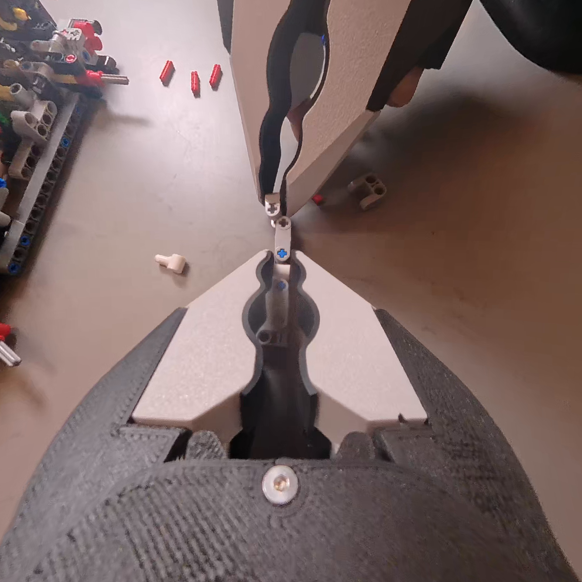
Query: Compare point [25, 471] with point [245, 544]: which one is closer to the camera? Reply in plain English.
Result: Between point [25, 471] and point [245, 544], the one closer to the camera is point [245, 544].
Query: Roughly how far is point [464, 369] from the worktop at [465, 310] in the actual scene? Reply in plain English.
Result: A straight line from point [464, 369] to the worktop at [465, 310] would be 2.8 centimeters long.
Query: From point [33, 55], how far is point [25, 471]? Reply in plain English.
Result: Taking depth into account, point [33, 55] and point [25, 471] are 22.8 centimeters apart.
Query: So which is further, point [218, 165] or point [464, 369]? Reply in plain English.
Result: Between point [218, 165] and point [464, 369], the more distant from the lens is point [218, 165].
